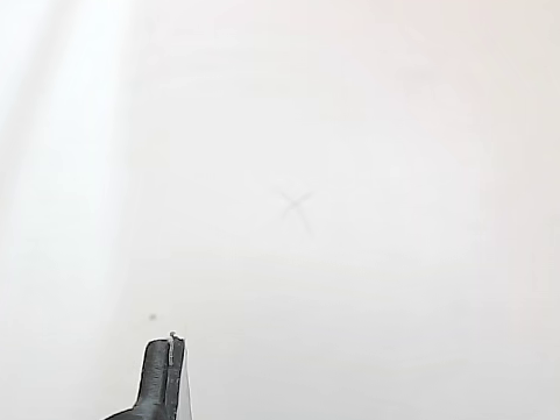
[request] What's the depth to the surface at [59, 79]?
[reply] Roughly 253mm from the viewpoint.
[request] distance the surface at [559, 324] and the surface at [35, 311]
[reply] roughly 155mm
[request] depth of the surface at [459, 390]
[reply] 218mm from the camera.
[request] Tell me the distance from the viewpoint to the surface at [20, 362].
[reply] Estimated at 213mm.
